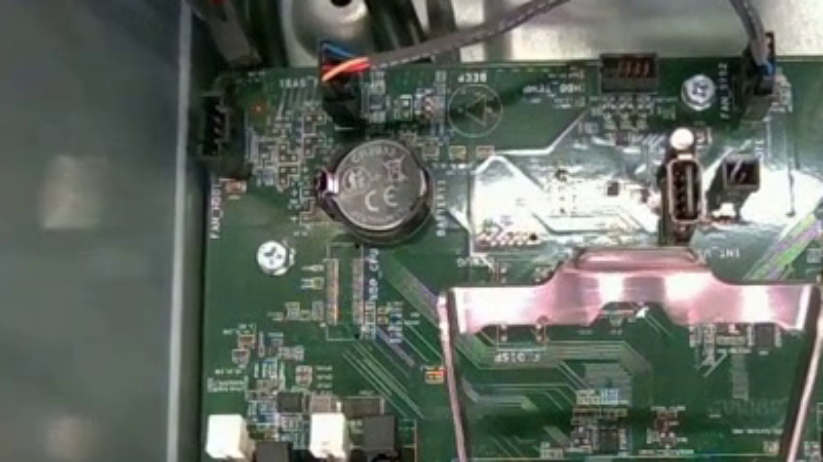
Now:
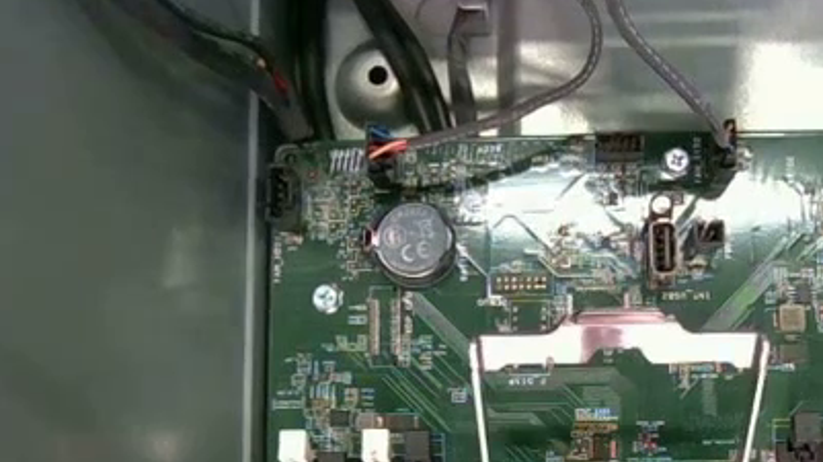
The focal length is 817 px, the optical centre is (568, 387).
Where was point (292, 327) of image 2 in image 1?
[232, 292]
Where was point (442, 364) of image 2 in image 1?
[414, 336]
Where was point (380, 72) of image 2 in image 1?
out of view
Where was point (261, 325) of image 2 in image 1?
[195, 289]
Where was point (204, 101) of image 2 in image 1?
[111, 2]
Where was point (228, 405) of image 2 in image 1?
[148, 384]
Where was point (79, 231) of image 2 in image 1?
out of view
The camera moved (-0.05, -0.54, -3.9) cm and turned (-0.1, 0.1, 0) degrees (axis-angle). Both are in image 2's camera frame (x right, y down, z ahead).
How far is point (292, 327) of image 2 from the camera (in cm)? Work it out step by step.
Same point in image 1: (232, 292)
Lens distortion: small
With the camera's turn undone = (232, 292) rotated by (0.1, -0.1, 0) degrees = (230, 290)
Disparity in x = 230 - 292 = -62 px
Pixels from centre = 230 - 568 = -338 px
Depth = (focal length * move right - pixels from centre * move ahead) / disparity = (817 * (-0.05) - (-338) * (-3.9)) / (-62) = (-40.85 - 1318.2) / (-62) = -1359.05 / (-62) = 21.9 cm
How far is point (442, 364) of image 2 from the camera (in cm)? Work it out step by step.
Same point in image 1: (414, 336)
Lens distortion: small
With the camera's turn undone = (414, 336) rotated by (0.1, -0.1, 0) degrees = (413, 335)
Disparity in x = 413 - 442 = -29 px
Pixels from centre = 413 - 568 = -155 px
Depth = (focal length * move right - pixels from centre * move ahead) / disparity = (817 * (-0.05) - (-155) * (-3.9)) / (-29) = (-40.85 - 604.5) / (-29) = -645.35 / (-29) = 22.3 cm
